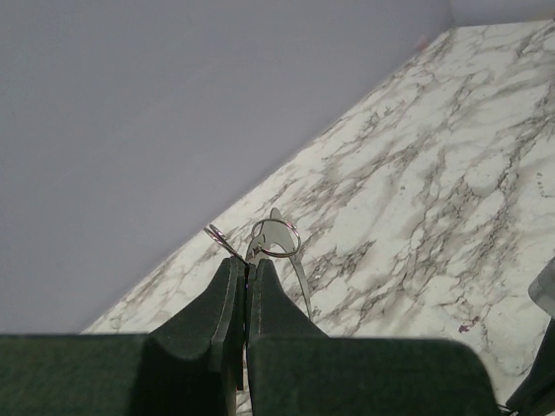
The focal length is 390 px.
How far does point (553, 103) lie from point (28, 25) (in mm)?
756

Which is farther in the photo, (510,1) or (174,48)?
(510,1)

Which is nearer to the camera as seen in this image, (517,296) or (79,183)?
(517,296)

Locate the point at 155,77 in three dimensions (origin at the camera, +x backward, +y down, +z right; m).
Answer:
(-0.650, -0.219, -0.206)

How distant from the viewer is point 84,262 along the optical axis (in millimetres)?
692

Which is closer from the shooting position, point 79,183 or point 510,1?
point 79,183

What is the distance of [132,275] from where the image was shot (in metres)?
0.743

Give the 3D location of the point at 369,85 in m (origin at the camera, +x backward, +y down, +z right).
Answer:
(-0.860, -0.268, 0.202)

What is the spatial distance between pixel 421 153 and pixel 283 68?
0.313m

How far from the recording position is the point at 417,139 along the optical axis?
0.648 metres

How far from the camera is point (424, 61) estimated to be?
837 mm

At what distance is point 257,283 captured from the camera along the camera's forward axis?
0.112m

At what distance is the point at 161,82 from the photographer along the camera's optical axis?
65.7 cm

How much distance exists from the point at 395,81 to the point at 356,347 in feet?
2.890

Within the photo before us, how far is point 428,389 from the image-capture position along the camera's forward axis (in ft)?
0.100

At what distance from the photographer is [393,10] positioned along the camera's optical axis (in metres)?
0.827

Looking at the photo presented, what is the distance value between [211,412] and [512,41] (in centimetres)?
86.9
